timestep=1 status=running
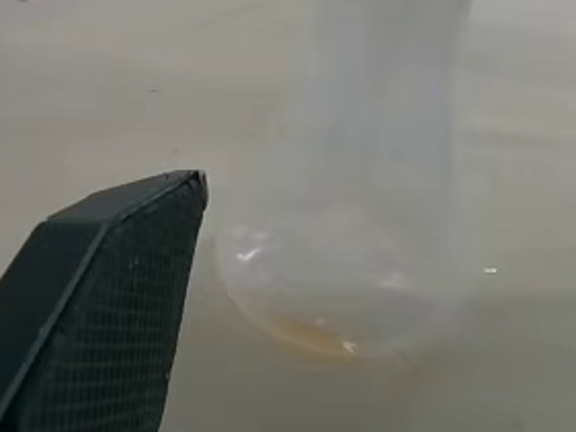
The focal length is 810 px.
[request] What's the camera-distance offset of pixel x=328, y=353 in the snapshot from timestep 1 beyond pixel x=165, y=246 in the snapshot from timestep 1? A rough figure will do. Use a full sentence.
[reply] Taking pixel x=165, y=246 in the snapshot from timestep 1 as the reference, pixel x=328, y=353 in the snapshot from timestep 1 is farther away by 185 mm.
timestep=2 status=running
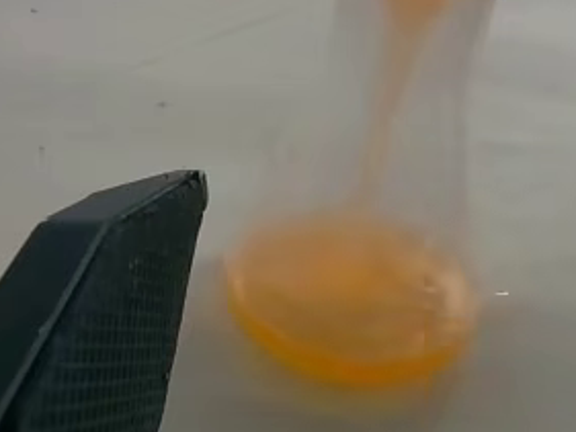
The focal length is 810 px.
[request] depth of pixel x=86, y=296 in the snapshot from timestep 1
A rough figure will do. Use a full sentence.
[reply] In camera coordinates, pixel x=86, y=296 in the snapshot from timestep 1 has a depth of 72 mm.
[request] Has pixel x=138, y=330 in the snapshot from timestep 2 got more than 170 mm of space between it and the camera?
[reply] No.
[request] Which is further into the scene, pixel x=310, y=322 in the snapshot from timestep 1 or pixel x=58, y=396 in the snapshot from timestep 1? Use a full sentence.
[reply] When pixel x=310, y=322 in the snapshot from timestep 1 and pixel x=58, y=396 in the snapshot from timestep 1 are compared by camera distance, the farther is pixel x=310, y=322 in the snapshot from timestep 1.
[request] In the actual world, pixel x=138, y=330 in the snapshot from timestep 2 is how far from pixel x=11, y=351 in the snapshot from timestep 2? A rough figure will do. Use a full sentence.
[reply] distance from pixel x=138, y=330 in the snapshot from timestep 2 to pixel x=11, y=351 in the snapshot from timestep 2 is roughly 18 mm
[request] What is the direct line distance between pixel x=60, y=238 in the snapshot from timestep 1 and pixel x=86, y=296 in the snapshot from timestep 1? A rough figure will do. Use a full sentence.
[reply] The Euclidean distance from pixel x=60, y=238 in the snapshot from timestep 1 to pixel x=86, y=296 in the snapshot from timestep 1 measures 9 mm.
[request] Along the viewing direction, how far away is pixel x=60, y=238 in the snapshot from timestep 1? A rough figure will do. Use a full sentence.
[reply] The range from the camera to pixel x=60, y=238 in the snapshot from timestep 1 is 79 mm.
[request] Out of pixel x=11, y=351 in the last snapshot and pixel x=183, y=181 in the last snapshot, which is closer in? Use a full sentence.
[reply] Of the two, pixel x=11, y=351 in the last snapshot and pixel x=183, y=181 in the last snapshot, the one nearest the camera is pixel x=11, y=351 in the last snapshot.
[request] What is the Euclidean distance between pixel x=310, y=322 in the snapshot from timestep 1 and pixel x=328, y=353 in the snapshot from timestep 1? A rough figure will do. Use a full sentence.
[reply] Pixel x=328, y=353 in the snapshot from timestep 1 lies at a distance from pixel x=310, y=322 in the snapshot from timestep 1 of about 14 mm.
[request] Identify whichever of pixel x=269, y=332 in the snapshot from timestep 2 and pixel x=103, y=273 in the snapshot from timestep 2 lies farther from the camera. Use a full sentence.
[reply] Comparing pixel x=269, y=332 in the snapshot from timestep 2 with pixel x=103, y=273 in the snapshot from timestep 2, the object at greater depth is pixel x=269, y=332 in the snapshot from timestep 2.
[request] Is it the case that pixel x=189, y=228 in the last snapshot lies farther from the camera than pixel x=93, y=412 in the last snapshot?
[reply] Yes.
